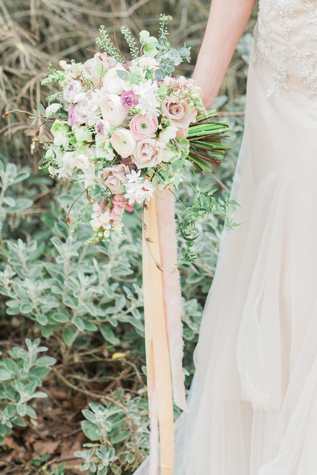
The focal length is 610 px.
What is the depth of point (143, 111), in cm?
98.8
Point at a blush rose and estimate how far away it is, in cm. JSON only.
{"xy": [179, 115], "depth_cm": 102.9}
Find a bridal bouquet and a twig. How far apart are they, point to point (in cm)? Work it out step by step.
Bridal bouquet: at (128, 129), depth ≈ 103.4 cm
Twig: at (147, 241), depth ≈ 114.8 cm
Gap in the image plane ≈ 19.5 cm
Depth gap = 114.8 - 103.4 = 11.4 cm
Total distance = sqrt(gap in the image plane^2 + depth gap^2) = sqrt(19.5^2 + 11.4^2) = 22.6 cm
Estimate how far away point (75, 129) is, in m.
1.043
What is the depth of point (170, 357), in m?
1.269
